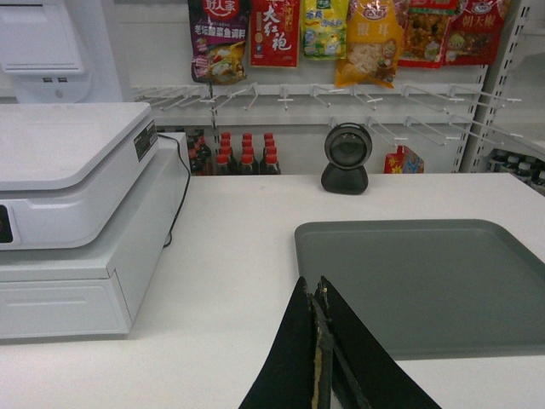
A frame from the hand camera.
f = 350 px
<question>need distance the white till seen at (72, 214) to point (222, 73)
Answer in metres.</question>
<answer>Approx. 0.798 metres.</answer>
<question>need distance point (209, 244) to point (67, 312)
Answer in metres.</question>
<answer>Approx. 0.223 metres.</answer>
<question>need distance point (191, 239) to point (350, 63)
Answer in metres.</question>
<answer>Approx. 0.765 metres.</answer>
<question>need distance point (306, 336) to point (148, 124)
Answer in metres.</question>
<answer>Approx. 0.504 metres.</answer>
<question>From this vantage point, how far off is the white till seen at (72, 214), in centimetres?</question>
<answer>Approx. 31.6 centimetres.</answer>
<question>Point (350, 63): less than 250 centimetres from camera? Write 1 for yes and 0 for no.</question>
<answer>1</answer>
